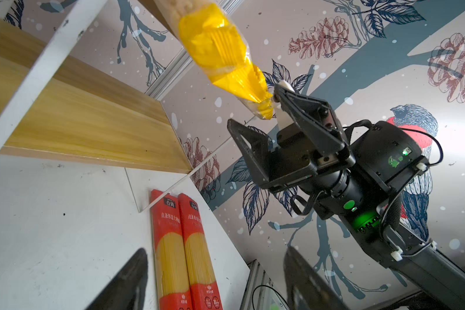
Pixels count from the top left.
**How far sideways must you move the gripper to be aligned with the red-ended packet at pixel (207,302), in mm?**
left 12

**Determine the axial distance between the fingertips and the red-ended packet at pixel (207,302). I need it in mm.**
160

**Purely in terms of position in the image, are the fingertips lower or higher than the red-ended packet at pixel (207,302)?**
higher

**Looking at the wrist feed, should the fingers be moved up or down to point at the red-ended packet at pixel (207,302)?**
down

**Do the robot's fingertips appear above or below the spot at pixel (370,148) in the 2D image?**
below

